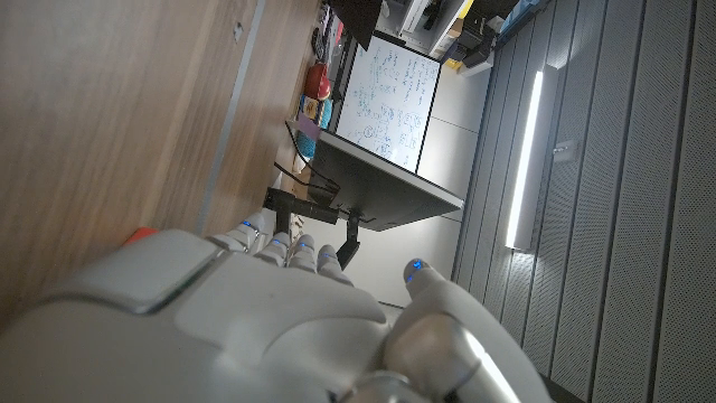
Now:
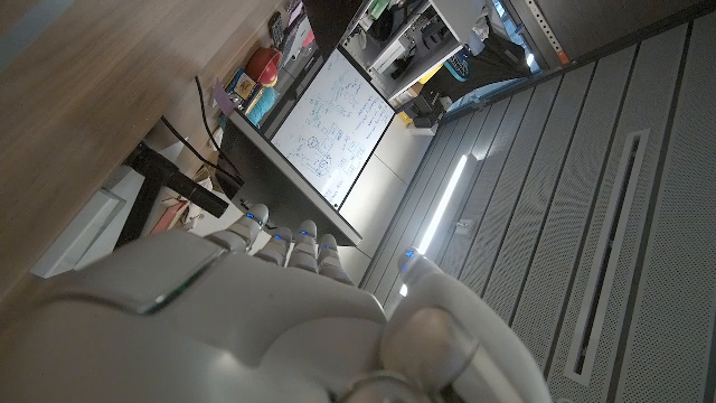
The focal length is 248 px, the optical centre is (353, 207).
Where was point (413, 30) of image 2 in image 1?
out of view
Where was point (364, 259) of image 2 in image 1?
[453, 224]
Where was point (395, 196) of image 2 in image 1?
[467, 149]
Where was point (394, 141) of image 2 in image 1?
[448, 93]
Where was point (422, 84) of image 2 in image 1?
[462, 19]
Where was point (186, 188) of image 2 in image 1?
[305, 209]
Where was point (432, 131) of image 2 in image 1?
[489, 63]
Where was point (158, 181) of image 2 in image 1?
[285, 211]
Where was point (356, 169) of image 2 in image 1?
[418, 139]
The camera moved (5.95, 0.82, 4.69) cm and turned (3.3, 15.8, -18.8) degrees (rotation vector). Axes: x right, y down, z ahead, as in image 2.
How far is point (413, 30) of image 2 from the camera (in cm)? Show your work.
Same point in image 1: out of view, so can't triangulate
Estimated depth ~ 189.4 cm
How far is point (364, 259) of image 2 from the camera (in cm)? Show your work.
Same point in image 1: (453, 224)
Lens distortion: small
With the camera's turn undone = (453, 224) rotated by (-3.3, -15.8, 18.8) degrees = (369, 256)
Shift in x = 369 - 364 = 5 px, too small to triangulate
Estimated depth ~ 257.2 cm
